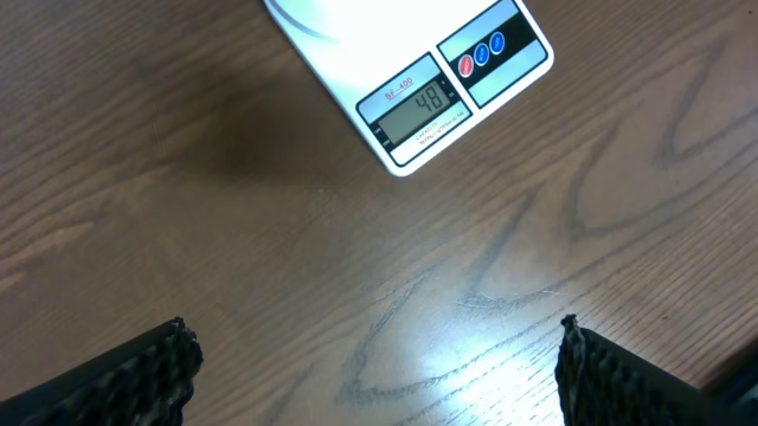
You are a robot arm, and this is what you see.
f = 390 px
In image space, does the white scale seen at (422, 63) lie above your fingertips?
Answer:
yes
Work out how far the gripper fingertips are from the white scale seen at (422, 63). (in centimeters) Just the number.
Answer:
23
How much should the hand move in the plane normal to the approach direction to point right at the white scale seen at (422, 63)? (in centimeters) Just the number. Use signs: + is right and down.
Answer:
[3, -5]
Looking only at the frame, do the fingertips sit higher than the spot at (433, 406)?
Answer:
yes
